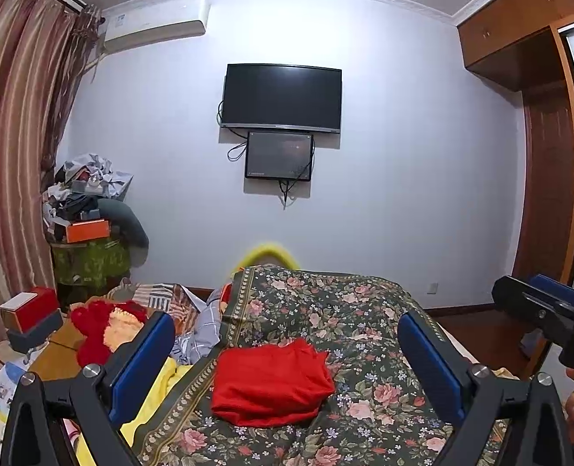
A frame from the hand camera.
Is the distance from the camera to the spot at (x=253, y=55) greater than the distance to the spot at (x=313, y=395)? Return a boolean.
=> true
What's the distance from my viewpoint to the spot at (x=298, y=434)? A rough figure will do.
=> around 40 cm
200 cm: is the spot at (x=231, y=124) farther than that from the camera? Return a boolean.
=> false
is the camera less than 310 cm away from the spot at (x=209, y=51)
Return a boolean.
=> true
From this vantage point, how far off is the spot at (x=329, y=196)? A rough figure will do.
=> around 167 cm
